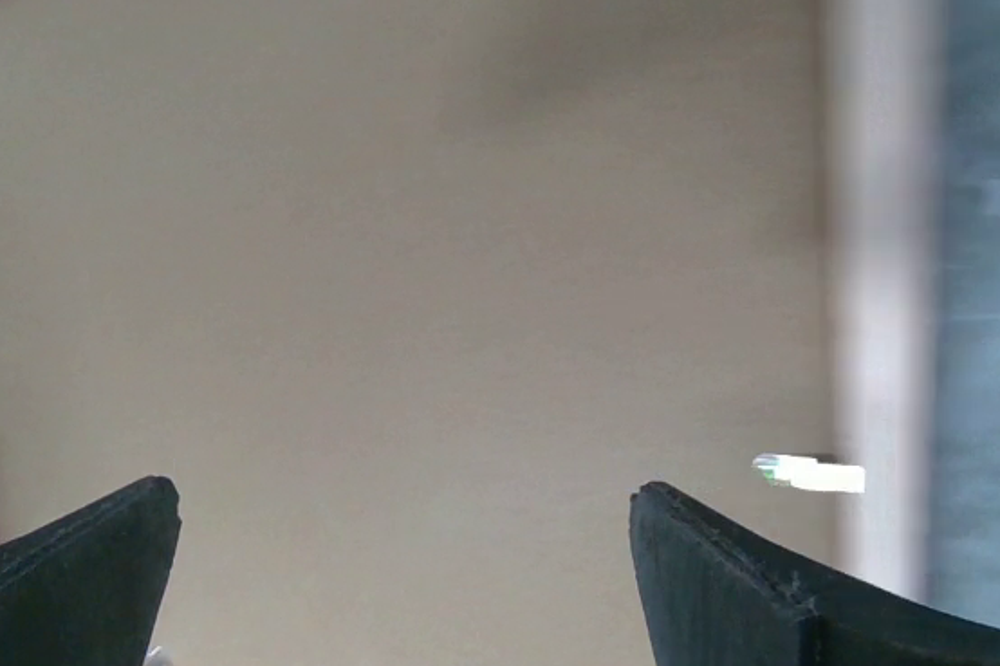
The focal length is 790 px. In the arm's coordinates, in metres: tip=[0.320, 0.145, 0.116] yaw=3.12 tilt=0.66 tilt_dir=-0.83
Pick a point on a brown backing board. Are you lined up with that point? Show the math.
Brown backing board: pixel (358, 257)
Where the gripper would land if lowered straight down: (583, 333)
Offset right in the image ≈ -0.078 m
Offset up in the image ≈ 0.014 m
Image right, in the arm's axes = (cos(yaw), sin(yaw)) = (cos(3.12), sin(3.12)) = (-1.000, 0.022)
Image up, in the arm's axes = (-sin(yaw), cos(yaw)) = (-0.022, -1.000)
Move = offset right × image right + offset up × image up = -0.078 × (-1.000, 0.022) + 0.014 × (-0.022, -1.000) = (0.078, -0.016) m
Goal = tip + move = (0.320, 0.145) + (0.078, -0.016) = (0.398, 0.129) m
Distance to move = √(0.078² + (-0.016)²) = 0.080 m
Lined up (within 0.02 m)? 0.080 ≥ 0.02, so no
